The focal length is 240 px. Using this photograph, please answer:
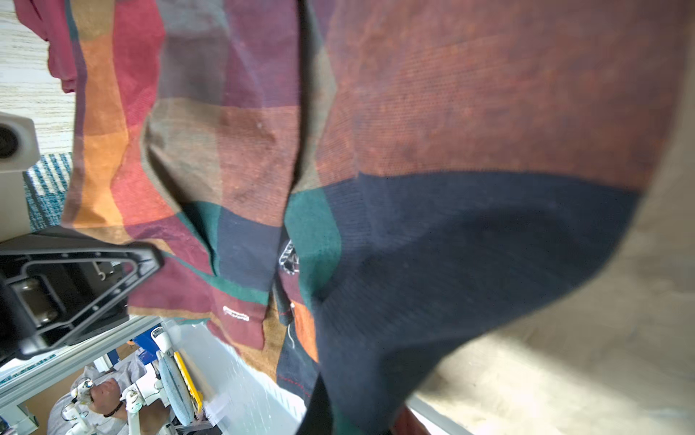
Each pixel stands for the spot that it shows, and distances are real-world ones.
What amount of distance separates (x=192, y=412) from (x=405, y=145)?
77.4 cm

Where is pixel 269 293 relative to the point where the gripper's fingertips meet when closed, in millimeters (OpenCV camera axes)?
(-44, -6, 54)

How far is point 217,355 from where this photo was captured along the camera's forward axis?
1.277 feet

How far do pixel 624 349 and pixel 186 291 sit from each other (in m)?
0.23

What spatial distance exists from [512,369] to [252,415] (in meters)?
0.41

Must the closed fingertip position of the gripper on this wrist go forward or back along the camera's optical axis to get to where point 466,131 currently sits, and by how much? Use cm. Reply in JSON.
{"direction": "back", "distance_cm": 3.0}

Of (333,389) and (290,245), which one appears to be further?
(290,245)

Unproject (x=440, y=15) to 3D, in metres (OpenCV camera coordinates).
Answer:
(0.024, -0.046, 0.060)

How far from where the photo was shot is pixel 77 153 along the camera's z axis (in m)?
0.15

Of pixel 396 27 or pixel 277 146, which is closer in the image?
pixel 396 27

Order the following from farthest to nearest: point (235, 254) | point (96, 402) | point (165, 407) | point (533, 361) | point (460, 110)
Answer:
point (165, 407) → point (96, 402) → point (235, 254) → point (533, 361) → point (460, 110)

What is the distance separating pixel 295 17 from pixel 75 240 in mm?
182

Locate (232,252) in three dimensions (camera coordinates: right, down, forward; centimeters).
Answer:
(-6.4, 2.0, 14.1)

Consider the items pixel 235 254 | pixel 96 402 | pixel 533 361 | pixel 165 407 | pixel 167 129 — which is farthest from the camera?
pixel 165 407

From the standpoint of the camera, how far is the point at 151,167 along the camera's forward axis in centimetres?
12.7

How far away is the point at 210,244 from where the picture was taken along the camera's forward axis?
0.481 ft

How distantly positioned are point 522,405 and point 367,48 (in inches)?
5.36

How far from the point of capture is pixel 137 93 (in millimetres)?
138

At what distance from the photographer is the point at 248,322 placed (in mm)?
167

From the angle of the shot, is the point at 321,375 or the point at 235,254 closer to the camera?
the point at 321,375

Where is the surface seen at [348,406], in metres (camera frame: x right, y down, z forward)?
(0.001, 0.045, 0.062)

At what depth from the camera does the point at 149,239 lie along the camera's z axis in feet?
0.50

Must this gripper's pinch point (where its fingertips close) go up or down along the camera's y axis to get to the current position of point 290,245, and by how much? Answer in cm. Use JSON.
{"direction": "up", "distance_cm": 3.6}

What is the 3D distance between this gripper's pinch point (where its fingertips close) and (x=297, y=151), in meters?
0.08

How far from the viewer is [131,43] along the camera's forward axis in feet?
0.42

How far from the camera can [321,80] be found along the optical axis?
0.09 m

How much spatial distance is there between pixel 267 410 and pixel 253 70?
1.202ft
